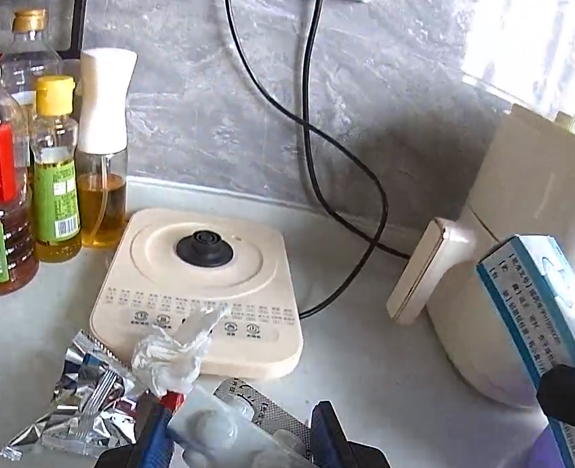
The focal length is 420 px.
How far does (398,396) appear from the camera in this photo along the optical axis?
32.8 cm

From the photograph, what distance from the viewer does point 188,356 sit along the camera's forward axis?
0.801ft

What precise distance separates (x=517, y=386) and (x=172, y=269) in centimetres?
33.5

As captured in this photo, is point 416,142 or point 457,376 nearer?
point 457,376

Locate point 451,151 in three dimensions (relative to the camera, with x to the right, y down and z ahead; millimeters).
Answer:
(194, -103, 465)

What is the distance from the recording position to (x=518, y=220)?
1.039ft

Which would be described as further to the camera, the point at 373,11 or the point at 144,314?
the point at 373,11

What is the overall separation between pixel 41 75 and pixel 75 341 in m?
0.246

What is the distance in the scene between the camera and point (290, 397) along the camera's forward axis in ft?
0.989

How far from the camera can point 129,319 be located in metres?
0.295

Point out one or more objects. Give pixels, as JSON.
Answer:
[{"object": "red scrap", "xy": [175, 399]}]

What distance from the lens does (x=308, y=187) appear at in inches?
18.99

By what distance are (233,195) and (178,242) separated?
0.107m

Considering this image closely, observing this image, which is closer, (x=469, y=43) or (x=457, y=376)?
(x=457, y=376)

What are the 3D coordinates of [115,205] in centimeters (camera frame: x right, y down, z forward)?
(-17.5, -3.4, 40.7)

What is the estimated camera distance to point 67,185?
348 millimetres

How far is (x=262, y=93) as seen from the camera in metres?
0.420

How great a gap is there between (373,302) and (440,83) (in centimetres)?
25.5
